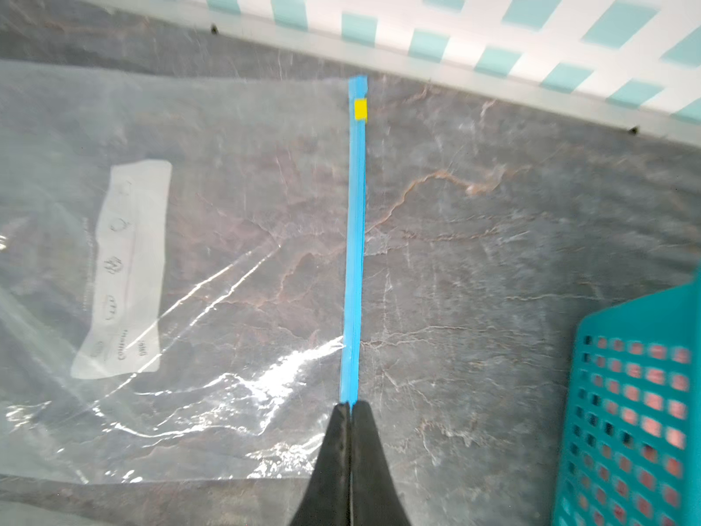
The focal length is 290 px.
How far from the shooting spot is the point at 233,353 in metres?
0.203

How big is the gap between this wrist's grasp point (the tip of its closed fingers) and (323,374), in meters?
0.112

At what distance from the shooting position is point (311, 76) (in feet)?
0.742

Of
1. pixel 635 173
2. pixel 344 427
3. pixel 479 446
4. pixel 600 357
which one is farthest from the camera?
pixel 635 173

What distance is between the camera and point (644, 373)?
15.2 cm

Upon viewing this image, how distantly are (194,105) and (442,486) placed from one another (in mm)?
310

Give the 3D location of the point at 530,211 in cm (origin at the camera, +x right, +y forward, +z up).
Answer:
(13.7, 22.4, 3.7)

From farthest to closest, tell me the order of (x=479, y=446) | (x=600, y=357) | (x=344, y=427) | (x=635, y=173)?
(x=635, y=173), (x=479, y=446), (x=600, y=357), (x=344, y=427)

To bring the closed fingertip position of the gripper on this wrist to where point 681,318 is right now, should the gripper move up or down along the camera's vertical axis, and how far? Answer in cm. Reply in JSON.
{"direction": "up", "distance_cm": 2.4}

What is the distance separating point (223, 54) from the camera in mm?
224

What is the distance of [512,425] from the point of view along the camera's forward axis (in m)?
0.207

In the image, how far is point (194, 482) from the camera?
0.636 feet

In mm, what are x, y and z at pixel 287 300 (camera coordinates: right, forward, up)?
(-44, 208, -25)

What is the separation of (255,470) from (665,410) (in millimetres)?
224

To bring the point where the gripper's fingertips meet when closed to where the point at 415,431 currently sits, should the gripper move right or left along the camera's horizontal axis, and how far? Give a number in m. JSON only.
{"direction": "right", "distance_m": 0.044}

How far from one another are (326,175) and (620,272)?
0.230m

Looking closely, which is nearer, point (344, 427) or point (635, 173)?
point (344, 427)

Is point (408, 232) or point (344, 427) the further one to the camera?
point (408, 232)

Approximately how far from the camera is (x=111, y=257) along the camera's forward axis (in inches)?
8.04

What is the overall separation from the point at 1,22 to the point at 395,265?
34.7 centimetres

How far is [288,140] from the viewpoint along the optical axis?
0.719 ft

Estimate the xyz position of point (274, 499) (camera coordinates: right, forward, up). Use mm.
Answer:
(-50, 195, -144)

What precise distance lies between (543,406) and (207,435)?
0.755ft

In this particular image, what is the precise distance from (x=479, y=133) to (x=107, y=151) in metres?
0.280

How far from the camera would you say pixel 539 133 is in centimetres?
23.2

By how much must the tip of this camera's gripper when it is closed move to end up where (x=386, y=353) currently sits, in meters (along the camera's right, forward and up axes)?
(0.026, 0.111, -0.011)

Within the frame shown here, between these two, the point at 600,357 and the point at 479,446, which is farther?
the point at 479,446
